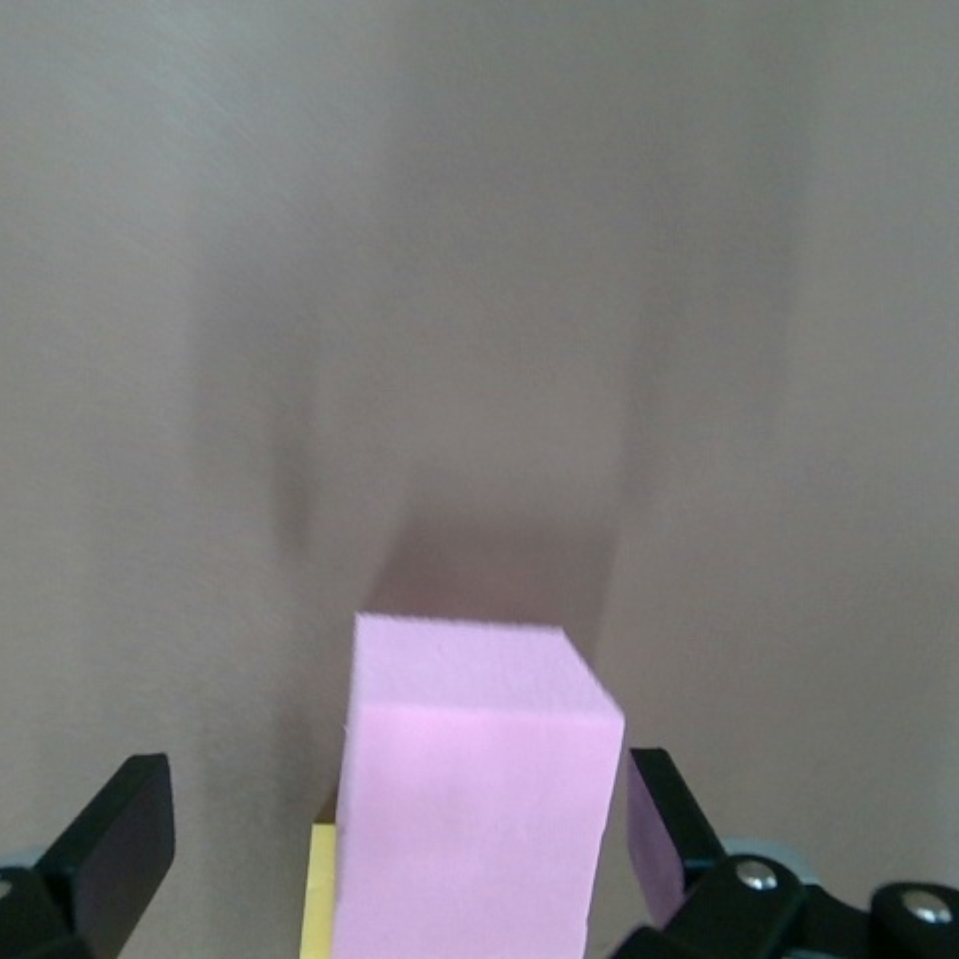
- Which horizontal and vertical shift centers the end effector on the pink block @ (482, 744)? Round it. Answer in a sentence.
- Slide 2 cm to the right and 0 cm up.
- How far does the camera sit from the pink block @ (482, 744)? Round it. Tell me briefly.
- About 16 cm.
